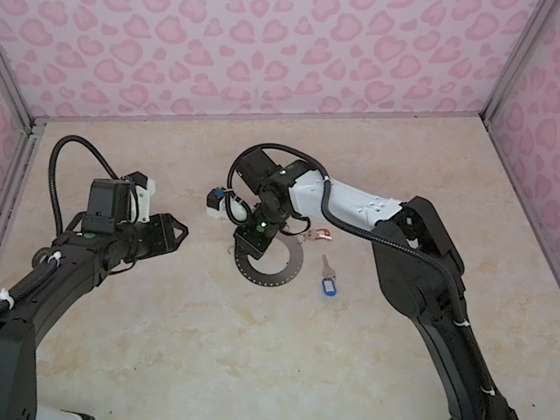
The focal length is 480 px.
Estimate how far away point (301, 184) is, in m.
0.74
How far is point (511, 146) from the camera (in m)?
1.19
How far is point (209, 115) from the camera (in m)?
1.26
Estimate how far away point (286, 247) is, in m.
1.00
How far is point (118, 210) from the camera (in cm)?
72.8
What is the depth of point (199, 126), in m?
1.21
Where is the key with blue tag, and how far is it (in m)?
(329, 288), 0.926 m
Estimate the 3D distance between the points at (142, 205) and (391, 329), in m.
0.51
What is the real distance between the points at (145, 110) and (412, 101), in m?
0.68
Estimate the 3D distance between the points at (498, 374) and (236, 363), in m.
0.45
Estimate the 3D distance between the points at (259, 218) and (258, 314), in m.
0.19
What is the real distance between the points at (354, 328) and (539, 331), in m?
0.33
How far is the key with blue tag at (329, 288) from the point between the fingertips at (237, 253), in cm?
19.1
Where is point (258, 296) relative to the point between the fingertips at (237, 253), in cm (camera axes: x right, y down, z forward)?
4.1, 7.3, -4.6
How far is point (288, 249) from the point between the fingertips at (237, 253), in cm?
10.7
